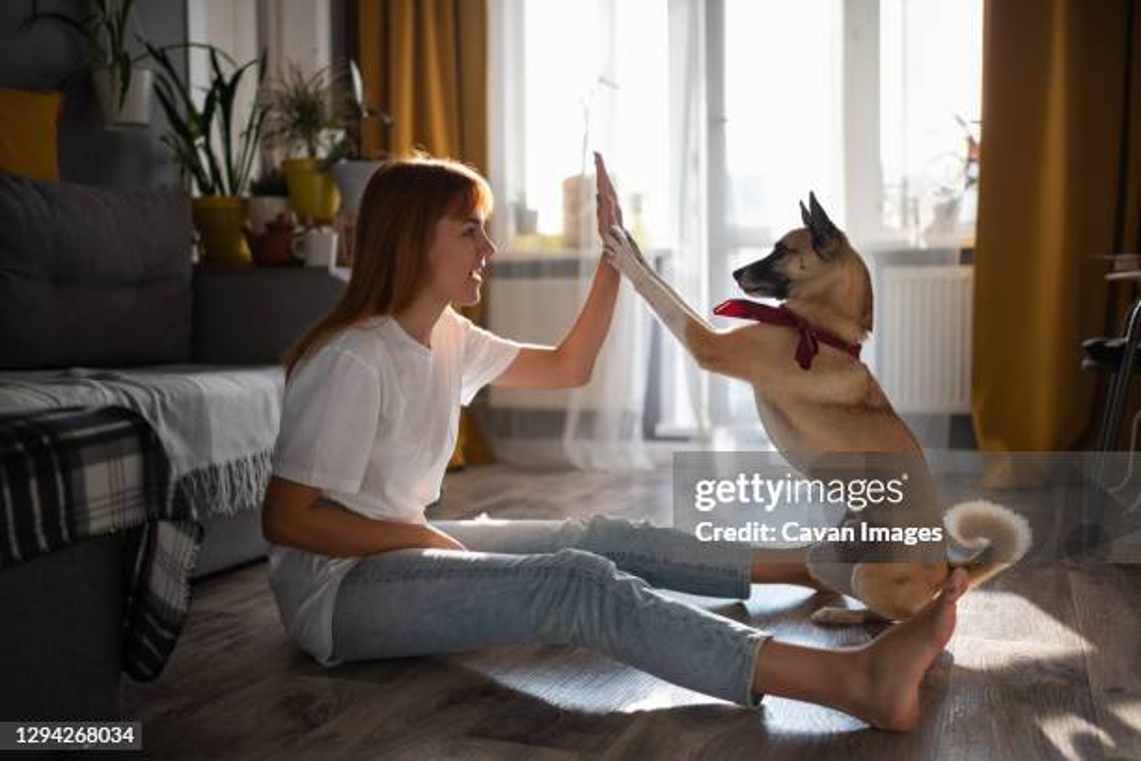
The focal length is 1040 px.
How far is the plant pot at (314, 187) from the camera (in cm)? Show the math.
Edges: (310, 158), (310, 224)
True size ≈ 20.0 cm
Apparent size = 224 - 158 = 66 px
Distance from the camera = focal length * true size / apparent size = 1040 * 20.0 / 66 = 315.2 cm
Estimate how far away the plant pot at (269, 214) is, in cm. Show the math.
Edges: (248, 210), (289, 210)
True size ≈ 12.3 cm
Apparent size = 289 - 248 = 41 px
Distance from the camera = focal length * true size / apparent size = 1040 * 12.3 / 41 = 312.0 cm
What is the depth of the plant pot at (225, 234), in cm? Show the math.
Edges: (222, 195), (222, 264)
True size ≈ 20.2 cm
Apparent size = 264 - 195 = 69 px
Distance from the camera = focal length * true size / apparent size = 1040 * 20.2 / 69 = 304.5 cm
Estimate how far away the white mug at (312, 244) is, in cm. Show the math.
Edges: (291, 246), (338, 246)
True size ≈ 12.9 cm
Apparent size = 338 - 291 = 47 px
Distance from the camera = focal length * true size / apparent size = 1040 * 12.9 / 47 = 285.4 cm
